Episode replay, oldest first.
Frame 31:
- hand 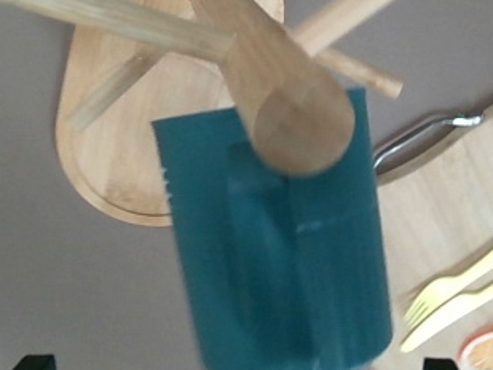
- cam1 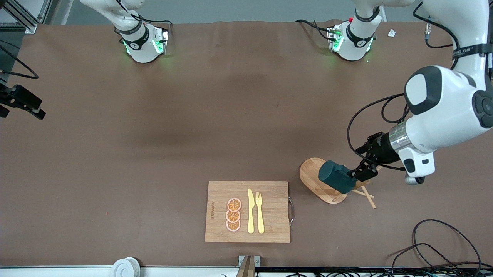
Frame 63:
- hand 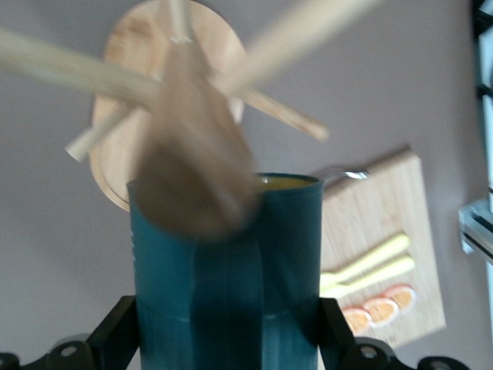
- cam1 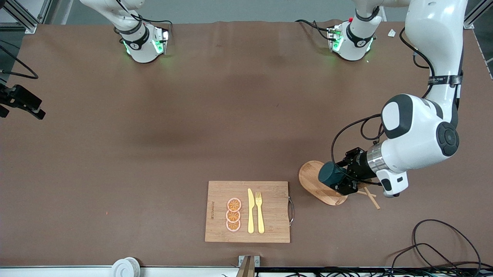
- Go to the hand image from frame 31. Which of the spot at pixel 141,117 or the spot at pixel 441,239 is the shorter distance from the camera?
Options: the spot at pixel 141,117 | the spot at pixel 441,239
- the spot at pixel 141,117
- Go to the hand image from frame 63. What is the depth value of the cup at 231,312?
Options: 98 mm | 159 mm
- 98 mm
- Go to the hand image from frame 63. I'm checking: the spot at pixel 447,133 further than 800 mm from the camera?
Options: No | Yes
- No
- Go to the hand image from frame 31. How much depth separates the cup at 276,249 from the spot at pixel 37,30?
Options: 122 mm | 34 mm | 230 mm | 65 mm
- 230 mm
